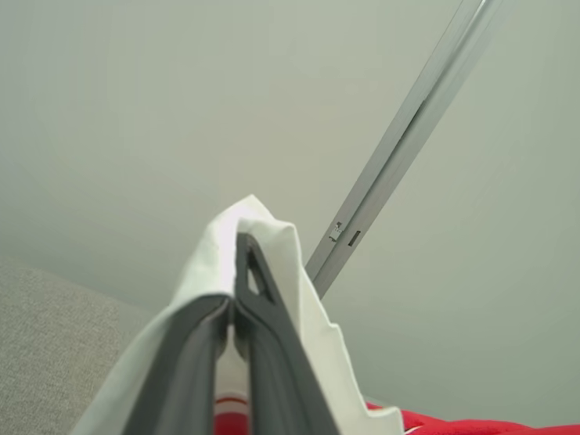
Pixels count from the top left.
**quick check: the spot at (124, 52) or the spot at (511, 300) closer to cam?**
The spot at (124, 52).

**Which would the camera see as farther away: the spot at (16, 80) or the spot at (465, 168)?**
The spot at (465, 168).

**Quick check: how far is the spot at (281, 131) from the spot at (119, 33)? A rough figure will do.**
9 inches.

**At what distance from the camera does the spot at (119, 33) appear? A rough figure will do.**
16 inches.

**So how far is the spot at (465, 168) from the spot at (16, 80)? A rough figure will do.**
24 inches.

**How far apart, point to point, are the spot at (59, 54) and the spot at (511, 300)? A rough figure will do.**
31 inches.

**Camera distance of the spot at (281, 131)? A rough figure will do.**
20 inches.

